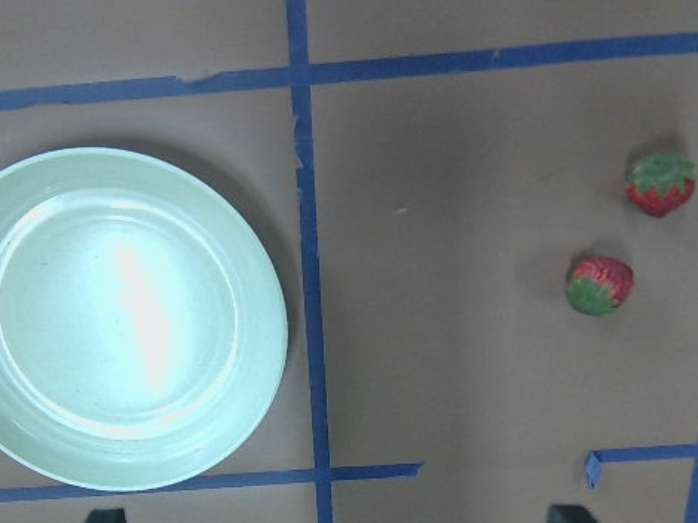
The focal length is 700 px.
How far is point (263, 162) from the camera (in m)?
0.37
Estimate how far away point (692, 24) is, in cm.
34.5
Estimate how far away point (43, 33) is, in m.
0.35
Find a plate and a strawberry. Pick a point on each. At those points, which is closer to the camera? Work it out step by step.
Plate: pixel (106, 312), depth ≈ 39.5 cm
Strawberry: pixel (661, 182), depth ≈ 34.6 cm
Depths: 34.6 < 39.5
Closer to the camera: strawberry
